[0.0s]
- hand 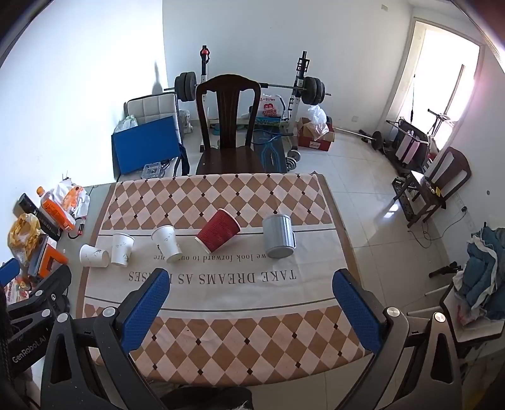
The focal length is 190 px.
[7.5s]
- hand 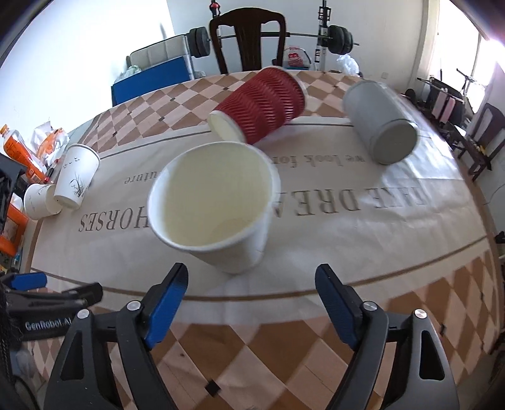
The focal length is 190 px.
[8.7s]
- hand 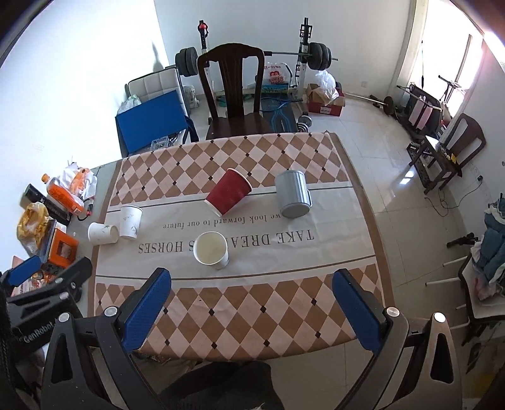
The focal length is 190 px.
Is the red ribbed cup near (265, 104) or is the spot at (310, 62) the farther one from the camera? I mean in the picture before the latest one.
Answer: the spot at (310, 62)
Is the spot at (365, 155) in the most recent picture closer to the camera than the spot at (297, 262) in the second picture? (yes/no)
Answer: no
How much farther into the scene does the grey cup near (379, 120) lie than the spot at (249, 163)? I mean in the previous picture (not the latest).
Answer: 56 mm
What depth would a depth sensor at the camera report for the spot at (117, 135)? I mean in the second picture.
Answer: 315 mm
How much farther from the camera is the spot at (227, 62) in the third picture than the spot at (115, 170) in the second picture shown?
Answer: 704 mm
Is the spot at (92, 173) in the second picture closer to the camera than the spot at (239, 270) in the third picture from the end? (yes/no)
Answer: yes
